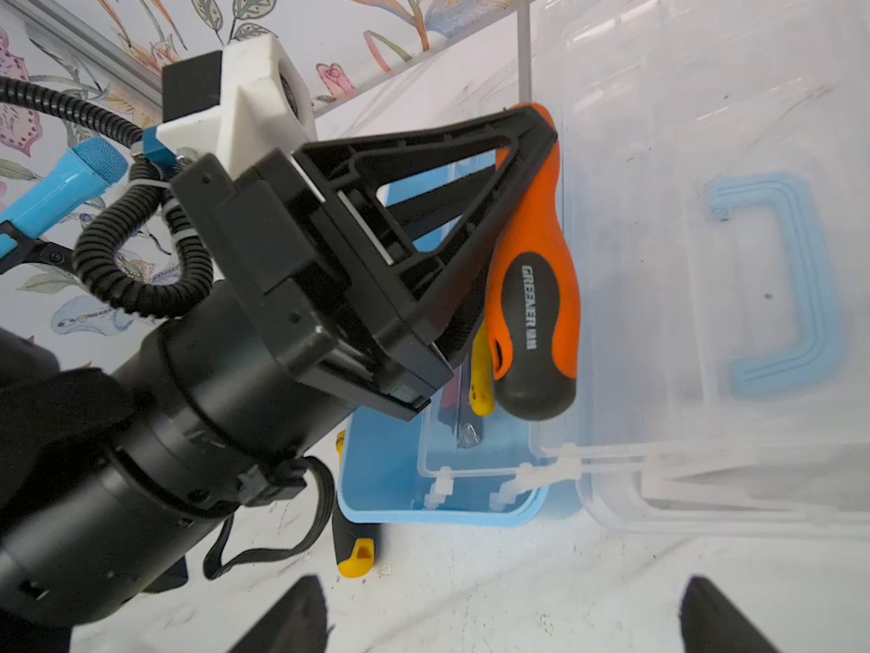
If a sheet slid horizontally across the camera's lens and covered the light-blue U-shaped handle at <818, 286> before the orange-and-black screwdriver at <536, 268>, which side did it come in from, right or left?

Right

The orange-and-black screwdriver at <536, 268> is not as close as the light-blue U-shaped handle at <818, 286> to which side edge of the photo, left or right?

Right

